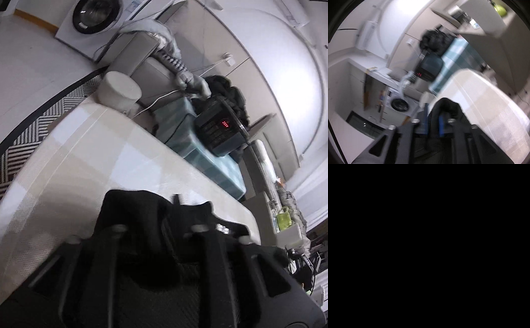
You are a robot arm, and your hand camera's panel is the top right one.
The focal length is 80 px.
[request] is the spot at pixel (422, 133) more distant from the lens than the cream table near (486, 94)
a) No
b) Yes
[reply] a
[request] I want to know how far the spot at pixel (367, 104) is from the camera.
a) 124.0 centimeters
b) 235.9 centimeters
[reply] b
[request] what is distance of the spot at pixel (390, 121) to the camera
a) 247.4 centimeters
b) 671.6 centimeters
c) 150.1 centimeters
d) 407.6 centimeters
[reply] a
